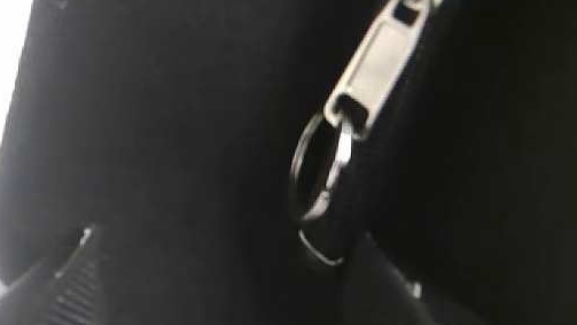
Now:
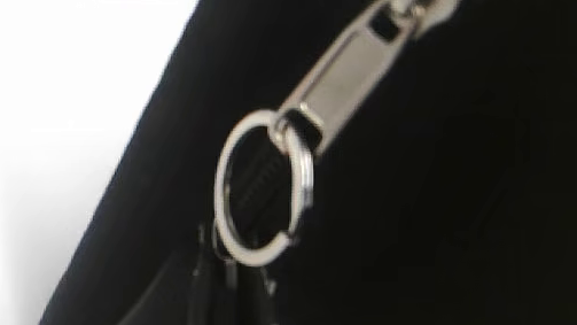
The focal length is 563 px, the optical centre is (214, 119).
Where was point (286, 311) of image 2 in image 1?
on the gripper
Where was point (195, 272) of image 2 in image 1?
on the gripper
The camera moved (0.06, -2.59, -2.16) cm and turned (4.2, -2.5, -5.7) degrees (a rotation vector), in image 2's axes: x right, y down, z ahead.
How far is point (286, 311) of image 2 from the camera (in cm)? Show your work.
Same point in image 1: it moves with the camera, so can't triangulate
Estimated depth ≈ 8.6 cm
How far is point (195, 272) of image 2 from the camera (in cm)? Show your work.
Same point in image 1: it moves with the camera, so can't triangulate
Estimated depth ≈ 9.5 cm
